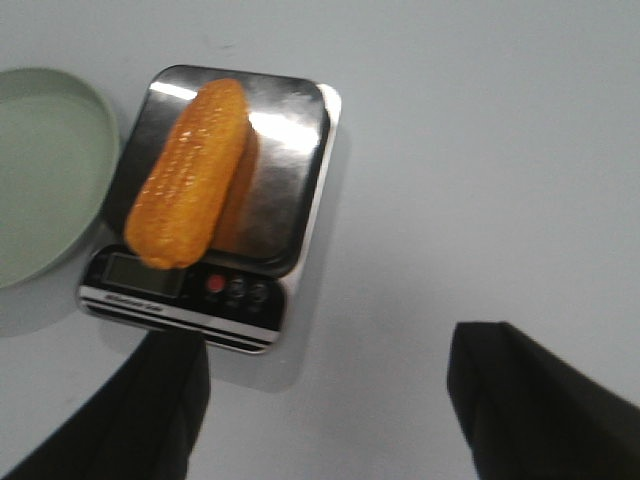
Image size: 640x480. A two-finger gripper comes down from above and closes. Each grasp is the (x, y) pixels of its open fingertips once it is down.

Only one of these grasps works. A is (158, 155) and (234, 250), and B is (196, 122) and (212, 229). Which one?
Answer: A

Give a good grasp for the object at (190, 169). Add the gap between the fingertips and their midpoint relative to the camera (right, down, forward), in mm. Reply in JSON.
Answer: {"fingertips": [[166, 137], [245, 219]], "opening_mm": 85, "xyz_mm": [-75, -34, 327]}

